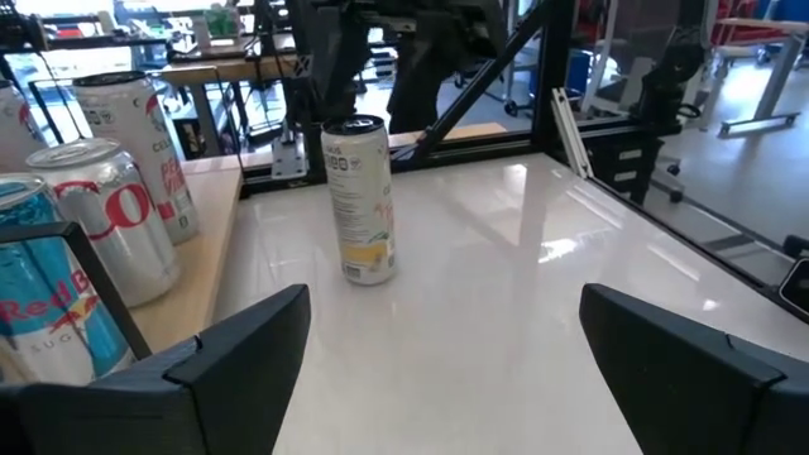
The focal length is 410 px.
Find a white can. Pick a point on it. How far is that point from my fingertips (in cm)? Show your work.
Where the fingertips would meet: at (446, 302), depth ≈ 11.0 cm
White can: at (355, 134), depth ≈ 33.5 cm
Ahead = object depth - fingertip depth = 33.5 - 11.0 = 22.5 cm
Right of the fingertips ≈ -5.3 cm
Down from the fingertips ≈ -9.8 cm
Distance = sqrt(ahead^2 + right^2 + down^2) = sqrt(22.5^2 + (-5.3)^2 + (-9.8)^2) = 25.1 cm
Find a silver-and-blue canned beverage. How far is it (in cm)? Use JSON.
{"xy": [63, 341], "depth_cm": 22.2}
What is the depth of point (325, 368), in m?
0.335
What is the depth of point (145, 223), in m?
0.306
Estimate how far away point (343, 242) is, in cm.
40.1
